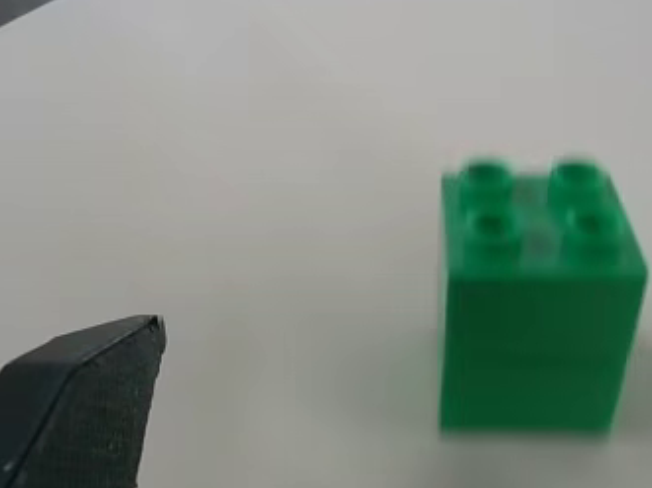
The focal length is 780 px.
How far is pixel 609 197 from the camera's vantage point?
0.439ft

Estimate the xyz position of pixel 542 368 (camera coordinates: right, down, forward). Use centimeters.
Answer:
(3.7, 2.2, 13.2)

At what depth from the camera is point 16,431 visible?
67 mm

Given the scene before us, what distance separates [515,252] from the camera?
0.127 meters

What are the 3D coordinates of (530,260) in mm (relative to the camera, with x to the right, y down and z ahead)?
(33, 3, 126)

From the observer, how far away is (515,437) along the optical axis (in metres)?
0.141

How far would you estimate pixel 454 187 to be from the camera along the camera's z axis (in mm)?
146

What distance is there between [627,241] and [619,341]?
1.7 cm

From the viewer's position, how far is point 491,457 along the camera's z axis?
139 mm

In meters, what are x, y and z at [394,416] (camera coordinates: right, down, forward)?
(0.013, 0.033, 0.147)

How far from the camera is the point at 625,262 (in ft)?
0.401

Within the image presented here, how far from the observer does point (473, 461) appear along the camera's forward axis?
13.8 centimetres

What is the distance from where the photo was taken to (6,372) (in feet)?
0.252
